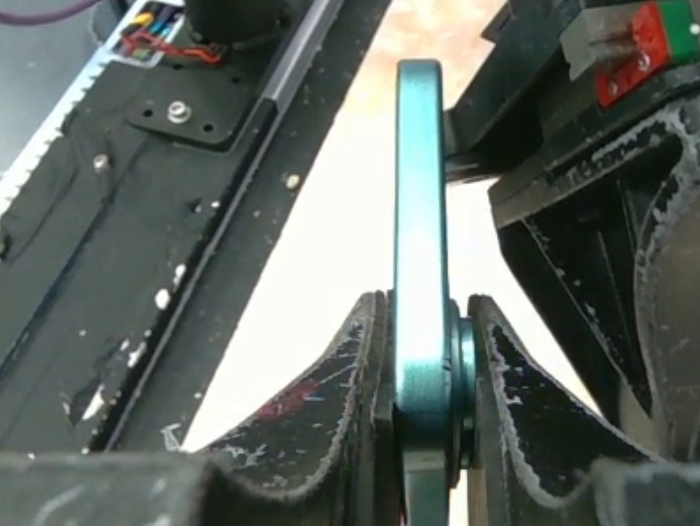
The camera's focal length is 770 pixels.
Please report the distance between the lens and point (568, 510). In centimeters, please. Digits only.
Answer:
3.7
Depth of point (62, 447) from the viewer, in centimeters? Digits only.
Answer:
39.4
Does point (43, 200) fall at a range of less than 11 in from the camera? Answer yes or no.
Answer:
No.
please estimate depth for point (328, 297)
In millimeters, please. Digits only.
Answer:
419
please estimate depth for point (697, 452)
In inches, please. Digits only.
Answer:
5.9
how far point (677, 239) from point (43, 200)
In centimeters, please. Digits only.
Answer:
42.2
